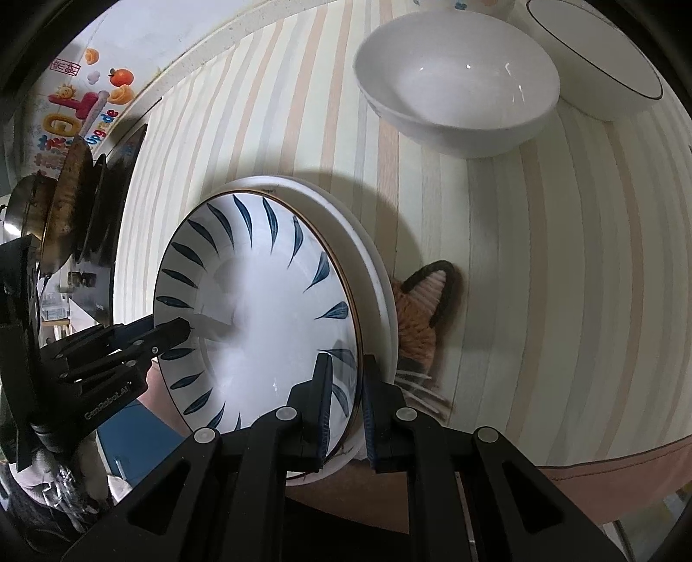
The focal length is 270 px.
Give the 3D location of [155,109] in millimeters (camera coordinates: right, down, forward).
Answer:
(-362, -349, 318)

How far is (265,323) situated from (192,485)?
0.130m

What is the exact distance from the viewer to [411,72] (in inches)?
5.91

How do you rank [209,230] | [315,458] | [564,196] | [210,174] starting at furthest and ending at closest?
[210,174] → [209,230] → [564,196] → [315,458]

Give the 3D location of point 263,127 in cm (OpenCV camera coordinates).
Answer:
(-7.5, -14.9, 19.9)

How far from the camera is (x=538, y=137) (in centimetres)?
11.9

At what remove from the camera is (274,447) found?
0.203ft

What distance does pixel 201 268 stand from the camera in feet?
0.573

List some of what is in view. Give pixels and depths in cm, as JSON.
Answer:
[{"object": "cat-face mat", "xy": [420, 320], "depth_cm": 14.8}]

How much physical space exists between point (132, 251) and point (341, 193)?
32.7 cm

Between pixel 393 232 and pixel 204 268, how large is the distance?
0.133 metres

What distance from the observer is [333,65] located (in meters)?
0.175

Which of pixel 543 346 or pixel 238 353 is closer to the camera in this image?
pixel 543 346

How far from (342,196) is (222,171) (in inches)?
5.26

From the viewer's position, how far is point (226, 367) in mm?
182

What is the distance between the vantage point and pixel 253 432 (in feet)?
0.218

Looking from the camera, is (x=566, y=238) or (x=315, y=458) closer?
(x=315, y=458)

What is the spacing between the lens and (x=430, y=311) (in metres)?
0.146
